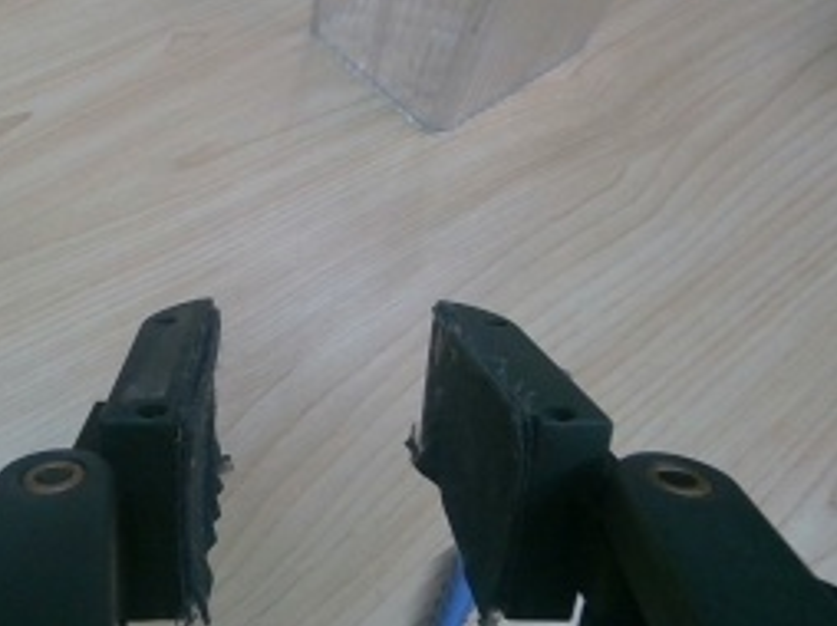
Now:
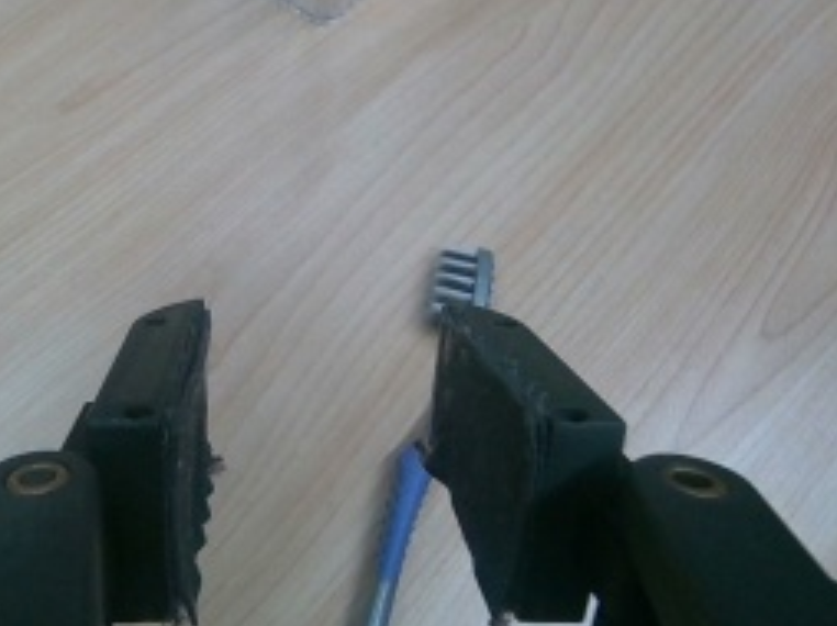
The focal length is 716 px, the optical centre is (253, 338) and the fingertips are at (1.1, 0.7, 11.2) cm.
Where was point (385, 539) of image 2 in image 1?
out of view
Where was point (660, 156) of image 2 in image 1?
[742, 312]
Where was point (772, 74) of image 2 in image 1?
out of view
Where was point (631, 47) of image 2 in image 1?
[722, 207]
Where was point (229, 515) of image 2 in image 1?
[275, 583]
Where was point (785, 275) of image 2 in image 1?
out of view
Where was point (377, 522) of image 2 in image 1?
[424, 618]
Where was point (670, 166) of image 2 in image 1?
[751, 324]
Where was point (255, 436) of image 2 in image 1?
[313, 508]
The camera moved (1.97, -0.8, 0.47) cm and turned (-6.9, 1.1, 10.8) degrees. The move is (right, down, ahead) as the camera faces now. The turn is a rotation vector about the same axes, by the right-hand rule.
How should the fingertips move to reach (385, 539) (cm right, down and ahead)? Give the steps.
Match in image 1: out of view, so can't triangulate
Depth: about 19.0 cm
Right of the camera = (x - centre x) * depth / focal length = (385 - 253) * 19.0 / 716 = 3.5 cm
Down from the camera = (y - centre y) * depth / focal length = (539 - 338) * 19.0 / 716 = 5.3 cm
From the fingertips = (right, down, depth) - fingertips = (3.5, 5.3, 19.0) - (1.1, 0.7, 11.2) = (2.4, 4.6, 7.8) cm
Would the fingertips close on that exact spot? no
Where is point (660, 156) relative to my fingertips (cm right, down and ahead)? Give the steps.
Match in image 1: (742, 312)
Lens distortion: small
With the camera's turn undone = (742, 312) rotated by (6.9, -1.1, -10.8) degrees = (710, 135)
Parallax in x = 710 - 660 = 50 px
Pixels from centre = 710 - 253 = 457 px
Depth = (focal length * move right - pixels from centre * move ahead) / parallax = (716 * 1.97 - 457 * 0.47) / 50 = (1410.52 - 214.79) / 50 = 1195.73 / 50 = 23.9 cm
Right of the camera: about 13.7 cm
Down from the camera: about -6.2 cm
From the fingertips = (right, down, depth) - fingertips = (13.7, -6.2, 23.9) - (1.1, 0.7, 11.2) = (12.6, -6.9, 12.7) cm
Would the fingertips close on that exact spot? no
